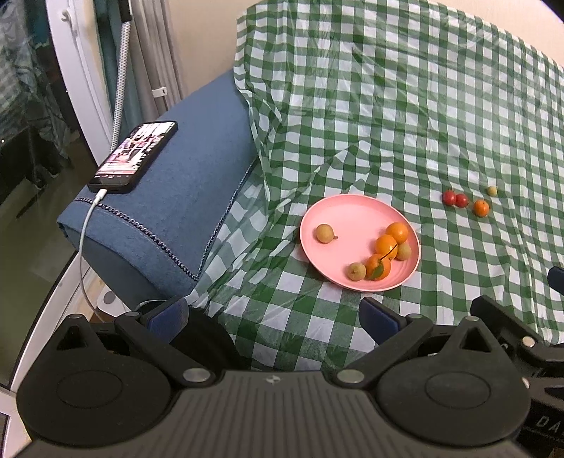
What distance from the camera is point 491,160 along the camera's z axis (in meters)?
0.51

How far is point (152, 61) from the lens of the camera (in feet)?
2.10

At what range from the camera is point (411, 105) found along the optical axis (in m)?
0.55

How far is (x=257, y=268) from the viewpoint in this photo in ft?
1.24

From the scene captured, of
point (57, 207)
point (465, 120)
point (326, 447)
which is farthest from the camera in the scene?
point (57, 207)

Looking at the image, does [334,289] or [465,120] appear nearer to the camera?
[334,289]

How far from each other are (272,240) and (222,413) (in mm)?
368

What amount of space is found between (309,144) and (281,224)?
9.90 inches

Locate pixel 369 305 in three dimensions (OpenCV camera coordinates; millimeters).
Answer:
(48, 35, 123)

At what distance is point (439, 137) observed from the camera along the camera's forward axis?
543 millimetres

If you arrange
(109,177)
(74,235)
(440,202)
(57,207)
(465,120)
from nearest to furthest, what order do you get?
(74,235), (109,177), (440,202), (465,120), (57,207)

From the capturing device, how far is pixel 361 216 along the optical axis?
448mm

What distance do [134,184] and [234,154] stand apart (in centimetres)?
19.0

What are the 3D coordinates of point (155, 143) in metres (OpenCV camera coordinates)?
(-0.165, -0.126, 0.320)

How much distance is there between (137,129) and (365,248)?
415mm

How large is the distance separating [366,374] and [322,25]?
0.76 m

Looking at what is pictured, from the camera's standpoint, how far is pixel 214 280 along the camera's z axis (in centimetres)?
34.1

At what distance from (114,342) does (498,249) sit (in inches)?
23.47

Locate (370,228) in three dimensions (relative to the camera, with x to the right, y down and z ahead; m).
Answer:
(0.164, -0.011, 0.431)

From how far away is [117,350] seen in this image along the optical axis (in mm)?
80

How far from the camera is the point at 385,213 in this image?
1.448 ft

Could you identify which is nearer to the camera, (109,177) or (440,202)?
(109,177)

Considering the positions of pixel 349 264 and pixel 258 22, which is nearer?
pixel 349 264
